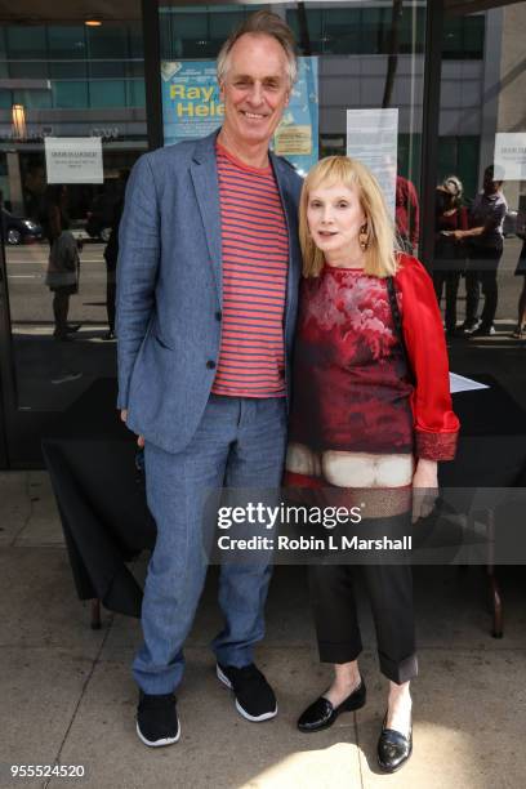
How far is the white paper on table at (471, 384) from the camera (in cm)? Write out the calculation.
Endpoints: (450, 389), (489, 386)
Physical size ≈ 15.7 cm
Size in the image = sqrt((489 - 450)^2 + (389 - 386)^2) = 39 px
Focal length ≈ 820 px
Distance from the camera = focal length * physical size / size in the image = 820 * 15.7 / 39 = 330.1 cm
